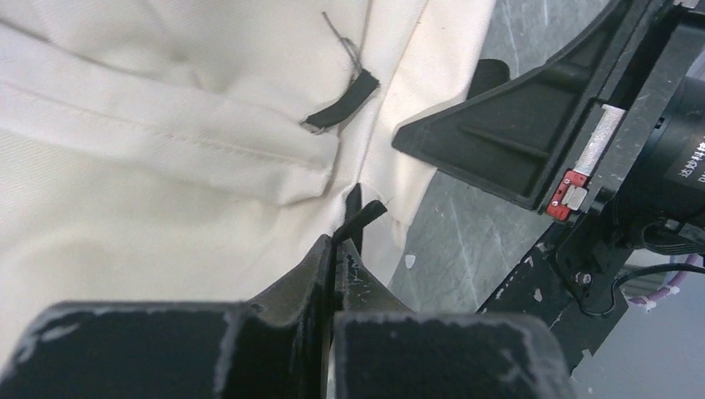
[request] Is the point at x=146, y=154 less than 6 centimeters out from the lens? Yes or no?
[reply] no
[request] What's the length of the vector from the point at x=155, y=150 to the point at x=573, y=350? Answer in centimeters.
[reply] Around 36.0 centimeters, point to point.
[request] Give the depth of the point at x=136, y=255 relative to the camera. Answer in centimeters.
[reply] Close to 16.3 centimeters.
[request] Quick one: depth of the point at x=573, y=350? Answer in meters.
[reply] Approximately 0.316 meters.
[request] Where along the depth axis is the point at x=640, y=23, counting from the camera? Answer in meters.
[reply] Approximately 0.140 meters.
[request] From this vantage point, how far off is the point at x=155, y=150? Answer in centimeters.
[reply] It's 14.9 centimeters away.
